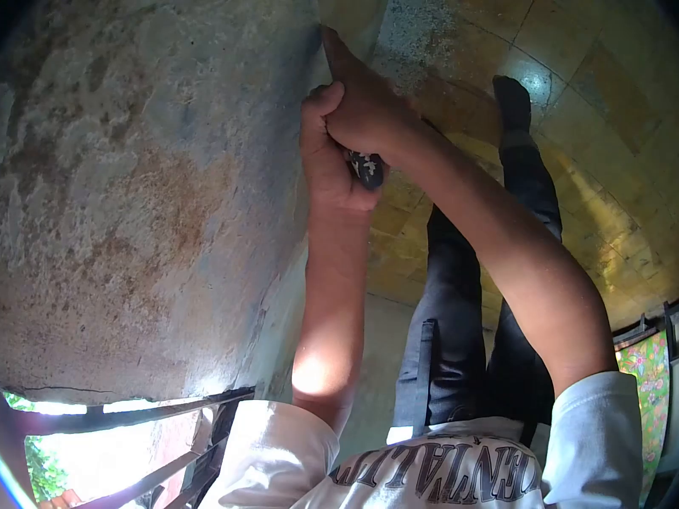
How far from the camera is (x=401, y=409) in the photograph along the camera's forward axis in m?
0.421

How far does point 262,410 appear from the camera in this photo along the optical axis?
0.245 m

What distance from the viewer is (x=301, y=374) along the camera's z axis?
0.933 feet

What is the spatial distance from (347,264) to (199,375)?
195mm

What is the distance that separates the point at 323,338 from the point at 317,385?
0.210 feet

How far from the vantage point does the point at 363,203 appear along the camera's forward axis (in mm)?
229

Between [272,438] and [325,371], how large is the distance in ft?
0.321

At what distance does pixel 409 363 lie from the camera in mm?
472

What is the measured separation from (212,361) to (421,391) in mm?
351

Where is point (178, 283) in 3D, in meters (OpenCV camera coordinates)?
(-0.112, 0.020, 0.156)

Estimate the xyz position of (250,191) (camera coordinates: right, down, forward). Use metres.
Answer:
(-0.085, -0.059, 0.233)

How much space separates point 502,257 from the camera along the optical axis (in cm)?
16.7

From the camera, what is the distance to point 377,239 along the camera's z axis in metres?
1.333

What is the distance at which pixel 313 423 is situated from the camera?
242 millimetres

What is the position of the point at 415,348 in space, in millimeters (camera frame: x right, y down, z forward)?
(148, 186, 477)

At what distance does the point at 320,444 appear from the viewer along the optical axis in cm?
22.1
